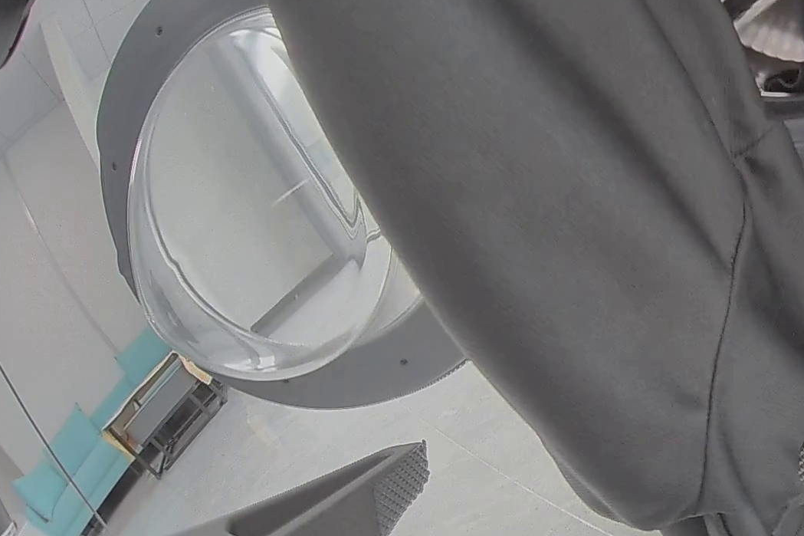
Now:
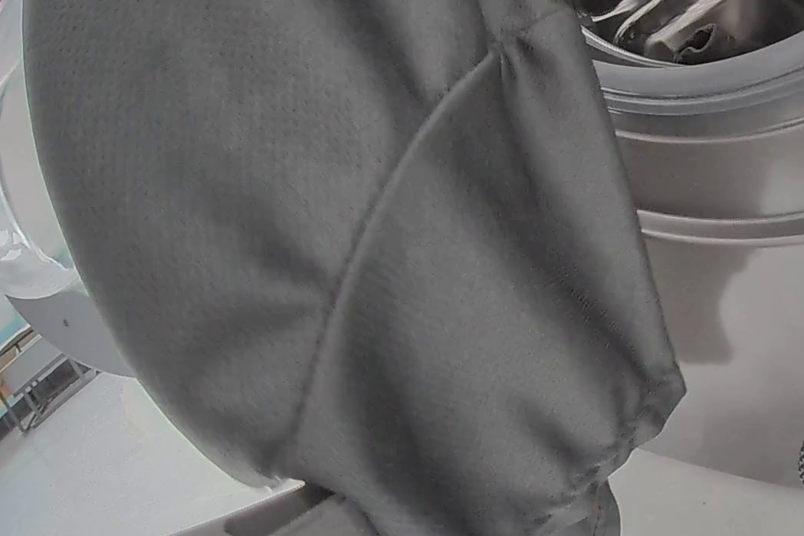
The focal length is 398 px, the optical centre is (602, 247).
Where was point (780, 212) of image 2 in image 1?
out of view
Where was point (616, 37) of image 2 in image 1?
hidden
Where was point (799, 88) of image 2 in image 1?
out of view
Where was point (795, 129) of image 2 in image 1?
out of view
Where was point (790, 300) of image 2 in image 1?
out of view
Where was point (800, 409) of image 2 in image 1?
out of view
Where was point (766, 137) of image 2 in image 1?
out of view
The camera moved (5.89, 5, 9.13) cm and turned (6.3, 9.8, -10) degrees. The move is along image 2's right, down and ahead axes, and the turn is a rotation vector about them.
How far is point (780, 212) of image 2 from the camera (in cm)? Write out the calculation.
In image 1: out of view, so can't triangulate
Estimated depth ≈ 19.6 cm
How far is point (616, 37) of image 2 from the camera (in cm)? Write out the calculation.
In image 1: hidden, so can't triangulate
Estimated depth ≈ 48.7 cm
